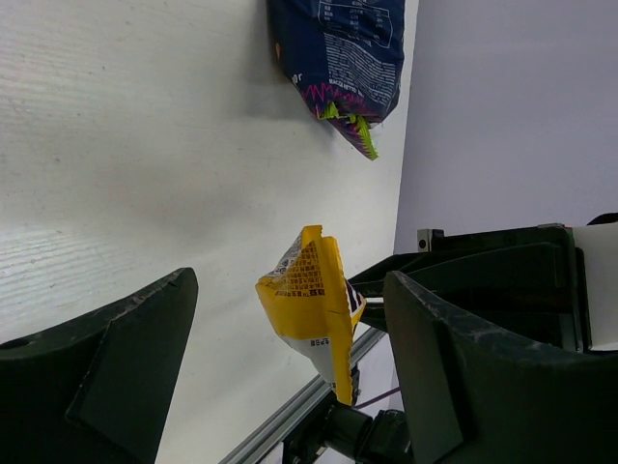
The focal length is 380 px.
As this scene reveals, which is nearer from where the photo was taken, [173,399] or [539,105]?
[173,399]

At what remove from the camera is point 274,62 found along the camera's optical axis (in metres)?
0.332

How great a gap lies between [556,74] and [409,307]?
609 millimetres

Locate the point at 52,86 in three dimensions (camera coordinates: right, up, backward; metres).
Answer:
(-0.129, 0.077, -0.194)

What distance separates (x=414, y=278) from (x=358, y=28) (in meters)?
0.234

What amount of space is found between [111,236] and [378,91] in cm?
23.7

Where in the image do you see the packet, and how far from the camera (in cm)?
[314, 290], 15.5 cm

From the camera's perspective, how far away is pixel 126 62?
223 mm

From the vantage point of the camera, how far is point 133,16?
0.222 m

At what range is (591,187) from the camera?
0.552 m

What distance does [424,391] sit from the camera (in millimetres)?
98

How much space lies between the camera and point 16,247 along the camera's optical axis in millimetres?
193

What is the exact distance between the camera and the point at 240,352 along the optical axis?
365mm

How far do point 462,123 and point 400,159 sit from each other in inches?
4.69

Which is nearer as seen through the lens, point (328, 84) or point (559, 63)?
point (328, 84)

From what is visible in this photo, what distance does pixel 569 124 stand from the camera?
551mm

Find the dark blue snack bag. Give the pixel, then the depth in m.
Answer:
[343, 48], 0.294 m

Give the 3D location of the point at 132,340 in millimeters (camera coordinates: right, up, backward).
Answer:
(-43, -26, -95)

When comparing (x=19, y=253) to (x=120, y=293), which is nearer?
(x=19, y=253)
